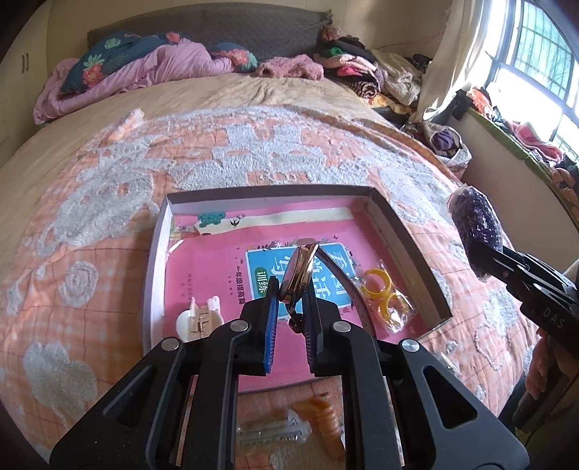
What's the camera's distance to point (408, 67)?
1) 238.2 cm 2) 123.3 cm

2

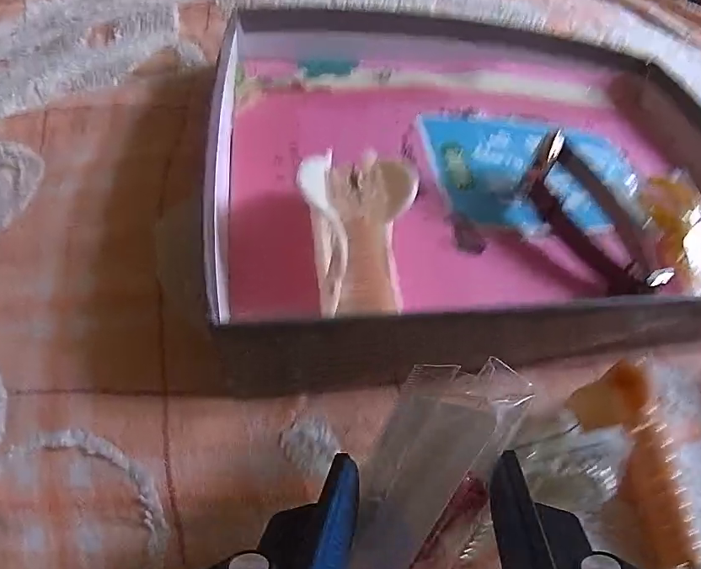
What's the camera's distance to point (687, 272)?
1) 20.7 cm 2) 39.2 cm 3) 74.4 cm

1

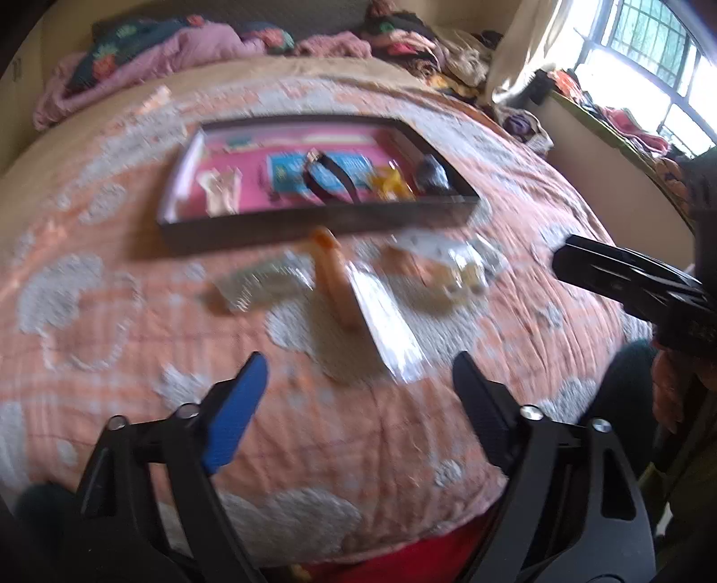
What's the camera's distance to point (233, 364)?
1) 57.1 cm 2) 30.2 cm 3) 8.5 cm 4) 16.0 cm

4

